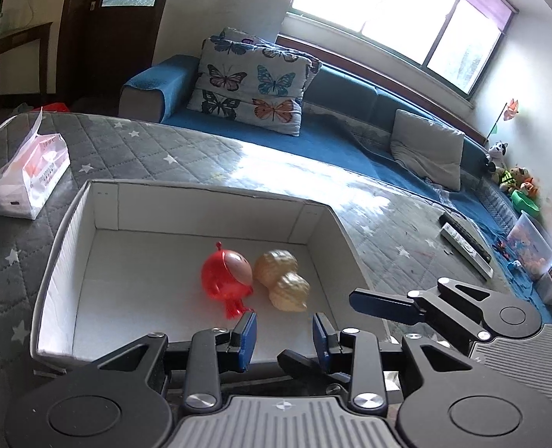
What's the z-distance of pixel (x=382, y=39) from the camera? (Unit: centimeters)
Looks like 208.5 centimeters.
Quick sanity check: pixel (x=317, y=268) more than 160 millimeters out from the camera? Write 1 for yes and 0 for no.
1
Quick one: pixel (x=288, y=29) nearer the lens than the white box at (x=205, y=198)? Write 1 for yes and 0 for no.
0
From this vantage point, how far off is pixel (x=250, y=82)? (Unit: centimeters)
Its depth is about 137.9 centimeters.
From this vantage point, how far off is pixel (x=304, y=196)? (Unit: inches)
18.3 inches or so.
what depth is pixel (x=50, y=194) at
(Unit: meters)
0.298 meters from the camera.
